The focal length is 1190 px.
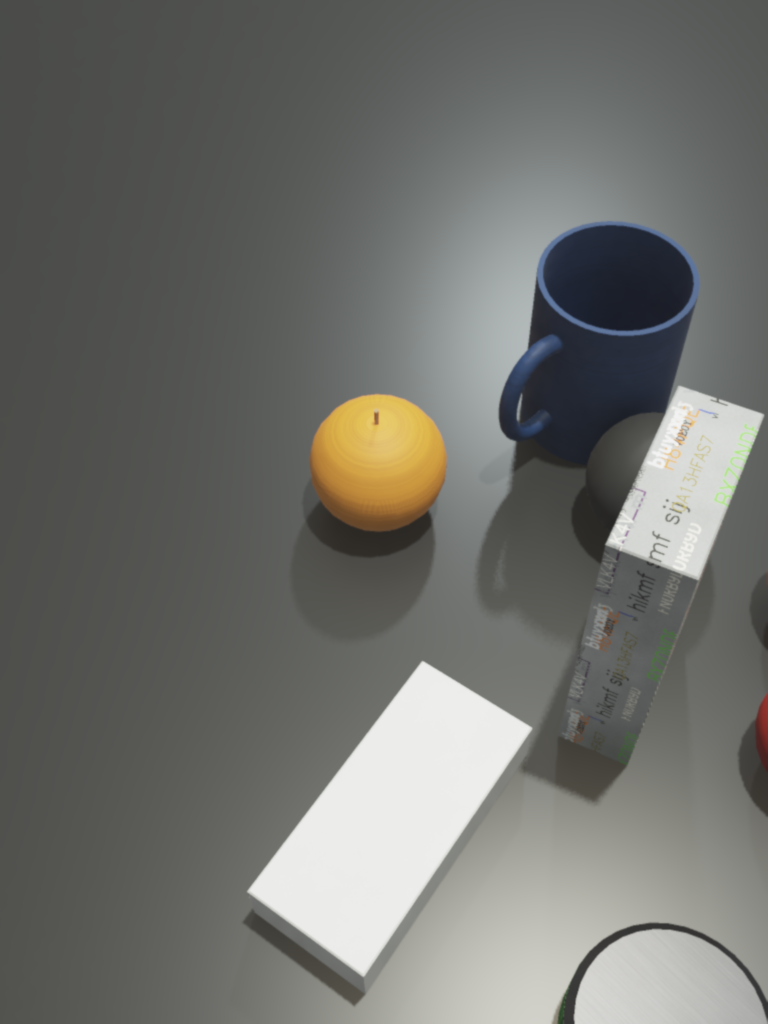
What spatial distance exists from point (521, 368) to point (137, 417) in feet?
0.780

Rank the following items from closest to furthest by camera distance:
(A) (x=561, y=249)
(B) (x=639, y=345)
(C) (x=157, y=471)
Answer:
1. (B) (x=639, y=345)
2. (A) (x=561, y=249)
3. (C) (x=157, y=471)

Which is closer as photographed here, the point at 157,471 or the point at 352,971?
the point at 352,971

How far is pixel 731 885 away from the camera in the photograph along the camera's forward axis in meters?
0.543

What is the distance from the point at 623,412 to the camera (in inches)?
25.25

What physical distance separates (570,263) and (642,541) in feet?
0.838

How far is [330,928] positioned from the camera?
0.504m

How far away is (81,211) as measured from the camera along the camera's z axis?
81.0 cm

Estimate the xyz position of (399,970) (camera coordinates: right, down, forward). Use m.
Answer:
(0.007, 0.201, 0.524)

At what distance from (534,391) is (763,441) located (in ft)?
0.458

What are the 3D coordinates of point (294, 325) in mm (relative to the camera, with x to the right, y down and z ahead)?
(-56, -117, 746)

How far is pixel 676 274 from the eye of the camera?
63.6cm

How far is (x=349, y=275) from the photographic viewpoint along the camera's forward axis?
77.0cm

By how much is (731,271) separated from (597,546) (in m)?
0.236

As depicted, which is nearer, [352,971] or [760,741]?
[352,971]

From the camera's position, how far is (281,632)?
0.622 m

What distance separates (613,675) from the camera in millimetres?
516
